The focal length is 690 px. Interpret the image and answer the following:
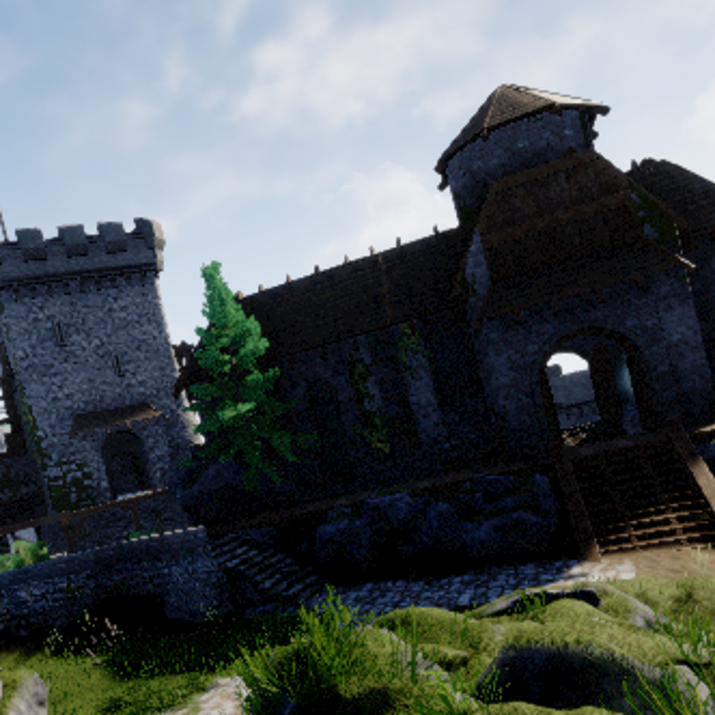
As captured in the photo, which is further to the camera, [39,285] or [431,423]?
[39,285]

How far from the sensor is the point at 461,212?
29349 millimetres

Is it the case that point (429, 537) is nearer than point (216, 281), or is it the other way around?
point (429, 537)

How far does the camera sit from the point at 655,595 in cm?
1416

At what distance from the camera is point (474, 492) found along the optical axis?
66.7 feet

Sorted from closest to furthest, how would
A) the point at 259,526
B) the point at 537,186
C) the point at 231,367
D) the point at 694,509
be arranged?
the point at 694,509, the point at 259,526, the point at 537,186, the point at 231,367

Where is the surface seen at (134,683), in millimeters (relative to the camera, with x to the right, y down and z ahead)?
(-4798, 7019, 13531)

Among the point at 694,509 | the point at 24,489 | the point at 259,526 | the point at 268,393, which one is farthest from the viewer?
the point at 24,489

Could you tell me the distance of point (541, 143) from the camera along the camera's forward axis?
27.3 meters

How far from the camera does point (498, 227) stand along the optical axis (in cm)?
2421

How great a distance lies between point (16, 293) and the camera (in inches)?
1577

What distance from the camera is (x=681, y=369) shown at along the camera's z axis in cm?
2280

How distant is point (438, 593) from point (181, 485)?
1267 centimetres

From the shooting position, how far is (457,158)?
94.8 ft

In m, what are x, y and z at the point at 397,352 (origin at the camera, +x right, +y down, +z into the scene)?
(1.38, -0.07, 27.60)

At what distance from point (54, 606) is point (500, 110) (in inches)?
927

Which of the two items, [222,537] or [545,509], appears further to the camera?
[222,537]

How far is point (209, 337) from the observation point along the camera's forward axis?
2562 centimetres

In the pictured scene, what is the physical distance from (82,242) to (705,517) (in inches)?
1450

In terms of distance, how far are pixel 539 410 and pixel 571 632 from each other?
44.2ft

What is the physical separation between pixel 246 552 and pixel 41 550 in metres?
6.80

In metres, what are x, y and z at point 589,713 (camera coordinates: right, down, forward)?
(1.70, 2.66, 5.08)

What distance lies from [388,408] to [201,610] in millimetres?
12792
